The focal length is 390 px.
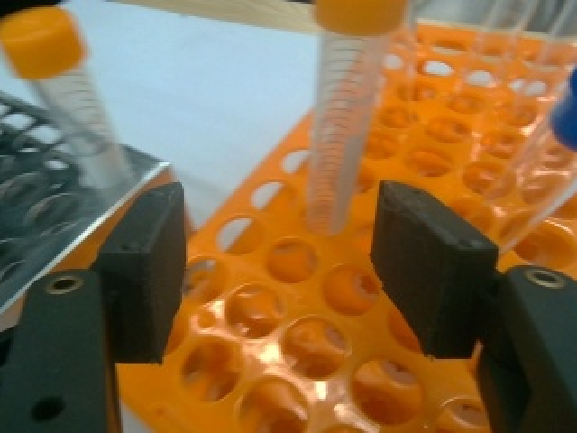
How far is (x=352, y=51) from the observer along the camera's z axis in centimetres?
9.3

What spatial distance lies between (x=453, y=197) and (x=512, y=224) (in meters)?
0.05

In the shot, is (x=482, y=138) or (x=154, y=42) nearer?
(x=482, y=138)

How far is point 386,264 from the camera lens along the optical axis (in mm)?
96

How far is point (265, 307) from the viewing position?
0.13 metres

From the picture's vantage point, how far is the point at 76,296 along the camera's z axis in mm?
63

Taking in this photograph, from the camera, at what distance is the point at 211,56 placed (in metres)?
0.34

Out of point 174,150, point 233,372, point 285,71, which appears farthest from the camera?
point 285,71

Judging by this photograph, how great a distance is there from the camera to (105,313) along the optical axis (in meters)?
0.07

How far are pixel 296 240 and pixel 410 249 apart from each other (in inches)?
2.41

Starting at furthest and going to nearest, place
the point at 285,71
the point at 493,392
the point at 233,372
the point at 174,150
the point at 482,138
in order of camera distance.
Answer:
the point at 285,71 > the point at 174,150 > the point at 482,138 > the point at 233,372 > the point at 493,392

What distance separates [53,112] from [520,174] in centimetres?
12.5

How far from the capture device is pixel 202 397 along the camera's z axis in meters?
0.11

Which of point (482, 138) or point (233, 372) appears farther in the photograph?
point (482, 138)

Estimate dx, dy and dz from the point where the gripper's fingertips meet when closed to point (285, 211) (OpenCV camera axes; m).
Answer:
(0.001, -0.008, 0.039)

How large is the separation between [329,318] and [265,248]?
34 mm

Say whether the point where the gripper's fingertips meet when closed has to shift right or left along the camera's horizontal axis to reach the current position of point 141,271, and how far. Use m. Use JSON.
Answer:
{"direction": "left", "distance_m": 0.025}

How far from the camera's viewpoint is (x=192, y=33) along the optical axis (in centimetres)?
37.5

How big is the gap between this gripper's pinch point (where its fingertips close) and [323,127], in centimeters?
3.4

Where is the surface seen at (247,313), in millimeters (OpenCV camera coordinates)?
(-13, 31, 127)

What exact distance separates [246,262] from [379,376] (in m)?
0.06

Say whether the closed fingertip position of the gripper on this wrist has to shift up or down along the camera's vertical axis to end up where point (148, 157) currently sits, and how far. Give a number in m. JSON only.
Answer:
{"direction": "up", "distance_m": 0.028}

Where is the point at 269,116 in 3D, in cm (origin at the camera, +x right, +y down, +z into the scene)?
(-1.4, -7.0, 27.4)

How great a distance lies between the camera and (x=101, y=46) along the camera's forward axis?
37.7 cm

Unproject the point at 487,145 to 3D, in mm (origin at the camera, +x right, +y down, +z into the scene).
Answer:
(81, -29, 169)

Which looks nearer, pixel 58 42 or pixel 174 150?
pixel 58 42

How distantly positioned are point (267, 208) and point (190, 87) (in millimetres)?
199
